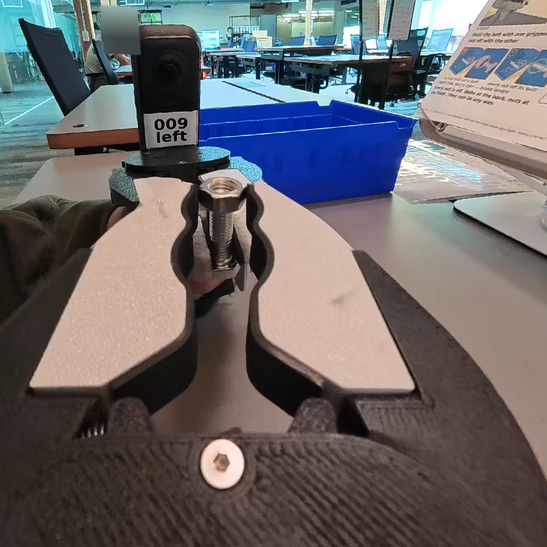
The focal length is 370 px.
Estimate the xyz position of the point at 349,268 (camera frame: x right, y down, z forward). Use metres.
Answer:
(0.018, -0.002, 0.093)

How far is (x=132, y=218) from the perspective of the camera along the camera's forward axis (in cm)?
10.0

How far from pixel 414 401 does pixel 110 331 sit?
0.056m

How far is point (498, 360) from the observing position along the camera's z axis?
280 mm

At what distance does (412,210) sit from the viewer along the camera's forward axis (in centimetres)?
48.4

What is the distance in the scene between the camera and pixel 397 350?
0.078 meters

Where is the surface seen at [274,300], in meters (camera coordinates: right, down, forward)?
(-0.001, 0.005, 0.083)

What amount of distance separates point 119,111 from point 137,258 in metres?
0.978

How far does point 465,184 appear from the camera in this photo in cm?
55.9

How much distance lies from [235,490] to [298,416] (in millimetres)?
15

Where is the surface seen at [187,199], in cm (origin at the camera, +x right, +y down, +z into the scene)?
(-2.8, -2.4, 11.1)

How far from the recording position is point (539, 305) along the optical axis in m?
0.333

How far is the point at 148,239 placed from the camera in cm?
9.4

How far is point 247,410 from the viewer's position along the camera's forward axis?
0.763 feet

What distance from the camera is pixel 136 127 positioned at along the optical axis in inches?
27.63
